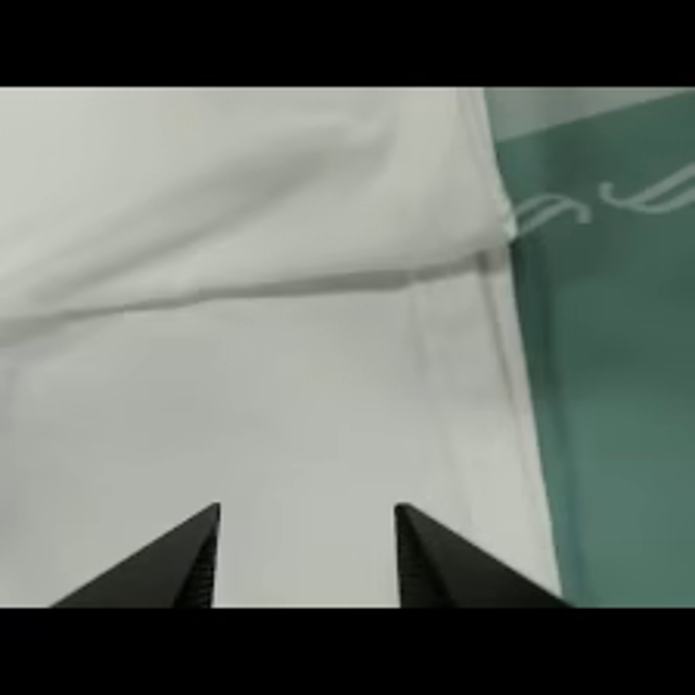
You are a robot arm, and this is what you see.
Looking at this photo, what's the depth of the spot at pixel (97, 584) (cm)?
13.9cm.
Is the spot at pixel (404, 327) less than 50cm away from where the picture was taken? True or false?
True.
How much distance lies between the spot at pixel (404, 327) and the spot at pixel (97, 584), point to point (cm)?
12.2cm.
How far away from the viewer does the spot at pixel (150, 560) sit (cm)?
15.2cm.
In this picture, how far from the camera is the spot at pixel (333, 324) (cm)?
23.3cm.
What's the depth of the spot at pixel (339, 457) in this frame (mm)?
247mm.
